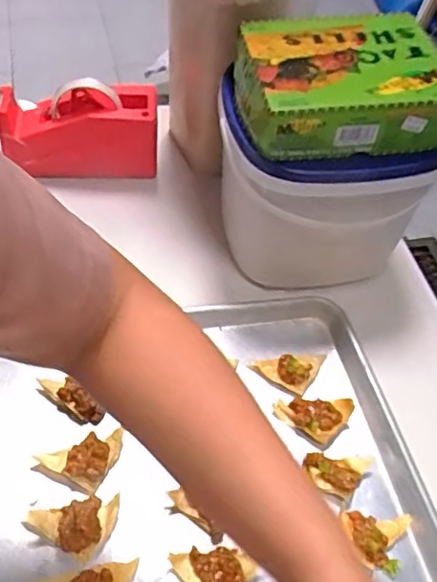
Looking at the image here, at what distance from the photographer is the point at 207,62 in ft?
2.361

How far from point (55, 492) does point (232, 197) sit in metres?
0.361

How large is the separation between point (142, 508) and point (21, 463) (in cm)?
16.0

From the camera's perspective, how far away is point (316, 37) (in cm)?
61.7

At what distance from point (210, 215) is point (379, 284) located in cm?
22.7

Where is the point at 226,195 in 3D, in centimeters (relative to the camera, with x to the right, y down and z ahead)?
(0.7, -10.2, 64.1)

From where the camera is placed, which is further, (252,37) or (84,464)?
(252,37)

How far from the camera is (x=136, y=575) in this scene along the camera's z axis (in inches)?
17.71

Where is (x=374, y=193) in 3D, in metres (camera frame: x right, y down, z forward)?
(0.147, -0.091, 0.570)

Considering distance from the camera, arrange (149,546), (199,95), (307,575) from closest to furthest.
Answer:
1. (307,575)
2. (149,546)
3. (199,95)

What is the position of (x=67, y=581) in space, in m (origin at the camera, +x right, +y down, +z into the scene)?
(-0.122, 0.235, 0.434)

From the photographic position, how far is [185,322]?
1.074 feet

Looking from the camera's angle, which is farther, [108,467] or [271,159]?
[271,159]

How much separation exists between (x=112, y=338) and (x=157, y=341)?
2.4 cm

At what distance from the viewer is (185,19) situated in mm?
706

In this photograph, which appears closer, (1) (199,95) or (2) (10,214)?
(2) (10,214)

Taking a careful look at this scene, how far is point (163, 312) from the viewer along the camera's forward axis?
0.324 meters

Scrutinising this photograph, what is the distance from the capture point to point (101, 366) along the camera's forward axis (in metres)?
0.308

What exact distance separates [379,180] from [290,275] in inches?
6.04

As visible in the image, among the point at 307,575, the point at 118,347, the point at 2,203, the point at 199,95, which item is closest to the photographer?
the point at 2,203

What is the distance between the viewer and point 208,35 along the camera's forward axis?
2.223ft

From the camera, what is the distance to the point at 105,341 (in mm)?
306

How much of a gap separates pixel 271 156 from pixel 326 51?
0.131 metres
